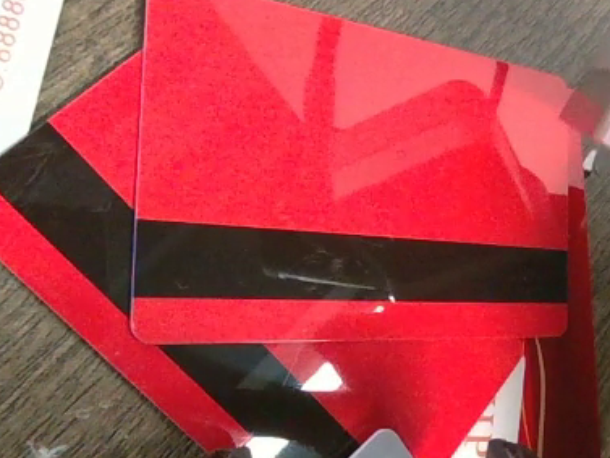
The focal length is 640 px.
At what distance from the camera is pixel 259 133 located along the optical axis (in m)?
0.102

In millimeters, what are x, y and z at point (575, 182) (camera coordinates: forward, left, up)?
(131, -58, 10)

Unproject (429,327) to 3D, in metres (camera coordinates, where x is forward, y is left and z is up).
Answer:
(0.113, -0.023, -0.018)

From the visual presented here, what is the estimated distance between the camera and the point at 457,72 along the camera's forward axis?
4.70 inches

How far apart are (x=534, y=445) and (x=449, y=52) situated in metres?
0.080

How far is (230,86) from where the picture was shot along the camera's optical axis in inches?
3.94

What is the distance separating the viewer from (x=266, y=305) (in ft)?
0.329

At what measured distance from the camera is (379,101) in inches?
4.39

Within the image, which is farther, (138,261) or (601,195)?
(601,195)

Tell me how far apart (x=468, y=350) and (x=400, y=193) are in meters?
0.033

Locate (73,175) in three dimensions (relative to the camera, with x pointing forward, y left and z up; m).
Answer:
(0.090, 0.031, 0.007)

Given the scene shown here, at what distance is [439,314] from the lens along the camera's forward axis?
11.4cm

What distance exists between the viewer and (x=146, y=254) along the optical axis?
0.307ft

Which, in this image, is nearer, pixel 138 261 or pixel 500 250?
pixel 138 261

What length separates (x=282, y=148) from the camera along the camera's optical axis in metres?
0.103

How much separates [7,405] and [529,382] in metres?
0.092

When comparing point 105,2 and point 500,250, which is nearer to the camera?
point 105,2

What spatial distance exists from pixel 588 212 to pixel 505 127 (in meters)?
0.029

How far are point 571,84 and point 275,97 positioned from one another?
0.227ft

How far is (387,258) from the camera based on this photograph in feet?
0.362

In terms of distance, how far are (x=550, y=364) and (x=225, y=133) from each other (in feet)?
0.263
